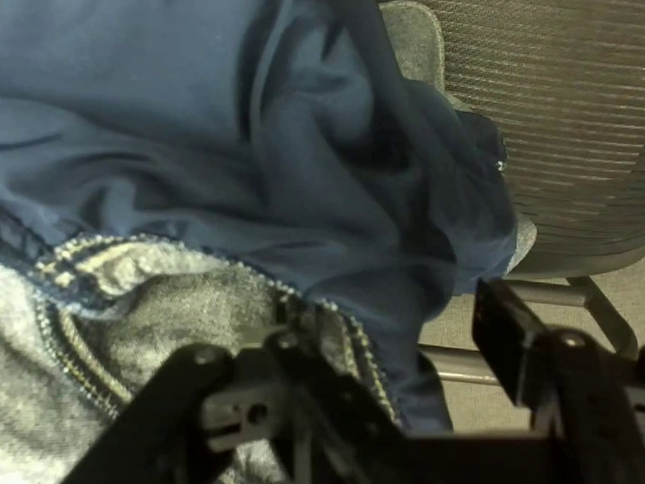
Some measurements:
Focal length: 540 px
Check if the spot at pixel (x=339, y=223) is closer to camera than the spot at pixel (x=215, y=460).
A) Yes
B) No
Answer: B
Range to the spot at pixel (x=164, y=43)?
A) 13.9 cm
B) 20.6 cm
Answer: A
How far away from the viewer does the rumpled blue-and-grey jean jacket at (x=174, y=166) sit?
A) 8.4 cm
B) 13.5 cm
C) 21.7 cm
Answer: B
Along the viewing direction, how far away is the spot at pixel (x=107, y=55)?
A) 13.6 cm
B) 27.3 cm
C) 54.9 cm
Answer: A
